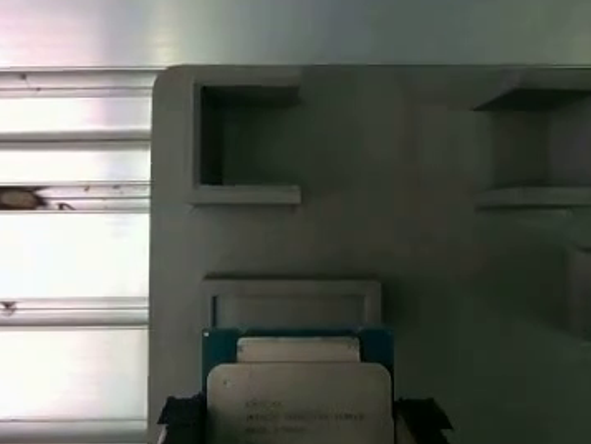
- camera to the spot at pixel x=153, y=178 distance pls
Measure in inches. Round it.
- Roughly 9 in.
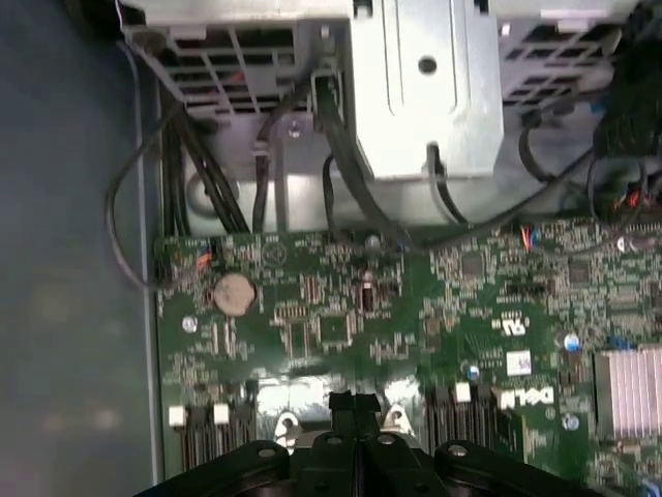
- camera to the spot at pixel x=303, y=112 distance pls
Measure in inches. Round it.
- Roughly 9 in.
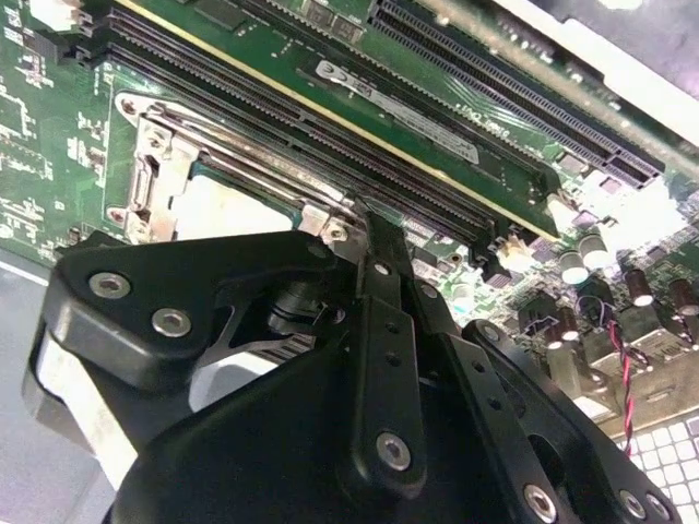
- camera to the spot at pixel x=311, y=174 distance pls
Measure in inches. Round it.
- Roughly 6 in.
